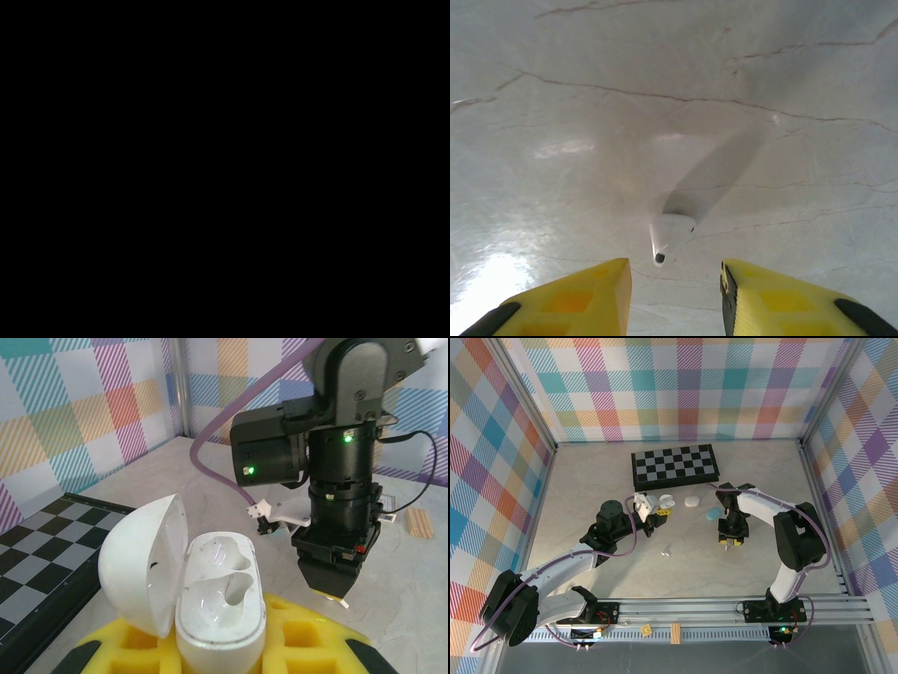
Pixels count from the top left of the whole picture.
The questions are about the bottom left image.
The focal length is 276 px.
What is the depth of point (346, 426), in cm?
21.7
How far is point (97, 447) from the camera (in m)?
0.632
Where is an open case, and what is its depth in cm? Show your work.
Pixel: (218, 607)
Opposite edges: (114, 527), (264, 636)
Size in pixels = √((264 - 114)² + (636 - 527)²) = 185 px
Actual size ≈ 4.1 cm
Distance from the camera = focal length × actual size / size in pixels = 276 × 4.1 / 185 = 6.1 cm
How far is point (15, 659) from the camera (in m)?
0.278
